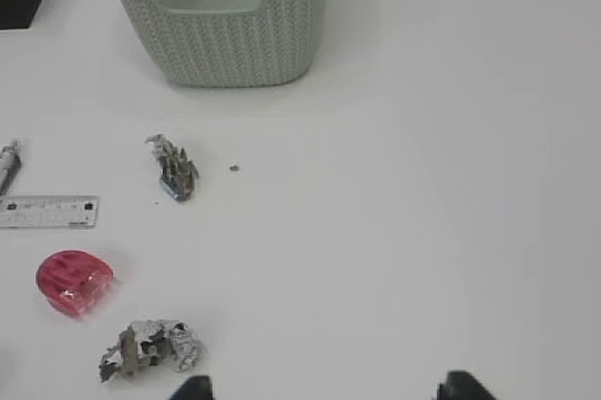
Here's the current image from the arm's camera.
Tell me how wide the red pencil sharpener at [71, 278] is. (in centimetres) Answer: 4.3 cm
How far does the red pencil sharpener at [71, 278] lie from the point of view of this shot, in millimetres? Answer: 397 mm
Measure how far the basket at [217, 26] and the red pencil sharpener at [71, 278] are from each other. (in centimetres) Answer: 20.2 cm
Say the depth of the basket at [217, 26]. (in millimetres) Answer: 457 mm
